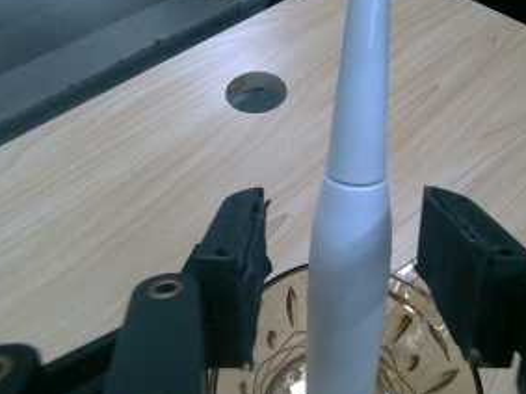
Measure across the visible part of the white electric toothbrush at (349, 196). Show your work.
Physical size ≈ 1.4 cm
Edge pixels: (320, 195), (387, 198)
Size in pixels = √((387 - 320)² + (198 - 195)²) = 67 px
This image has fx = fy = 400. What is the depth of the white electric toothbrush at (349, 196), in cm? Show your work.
Distance = focal length · physical size / size in pixels = 400 · 1.4 / 67 = 8.4 cm
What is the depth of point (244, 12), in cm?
142.0
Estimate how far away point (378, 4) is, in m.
0.07
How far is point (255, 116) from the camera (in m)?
0.31
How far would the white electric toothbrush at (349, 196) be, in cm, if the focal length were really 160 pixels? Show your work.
Distance = focal length · physical size / size in pixels = 160 · 1.4 / 67 = 3.3 cm
